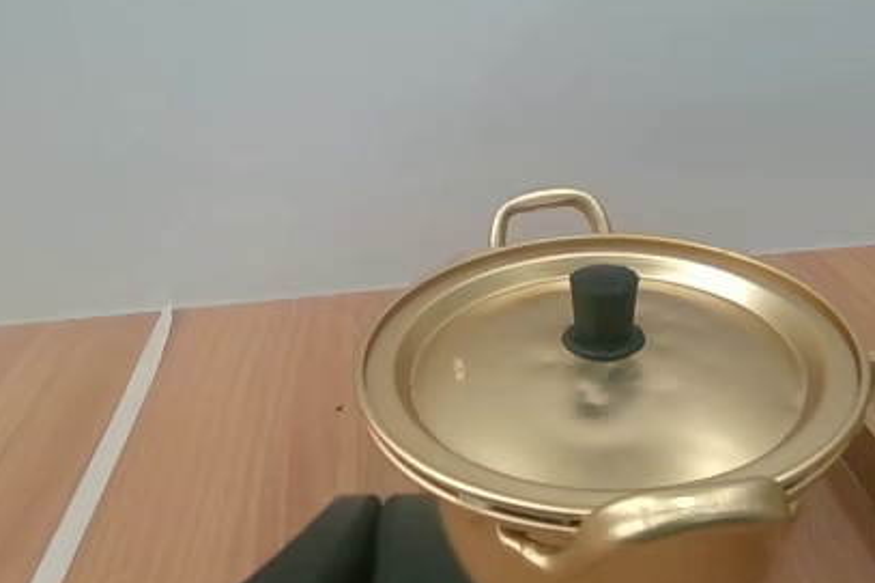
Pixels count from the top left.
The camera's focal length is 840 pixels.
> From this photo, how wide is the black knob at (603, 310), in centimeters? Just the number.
2.1
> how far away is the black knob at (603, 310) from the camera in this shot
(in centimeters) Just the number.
27.4
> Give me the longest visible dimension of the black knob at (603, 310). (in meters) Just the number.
0.032
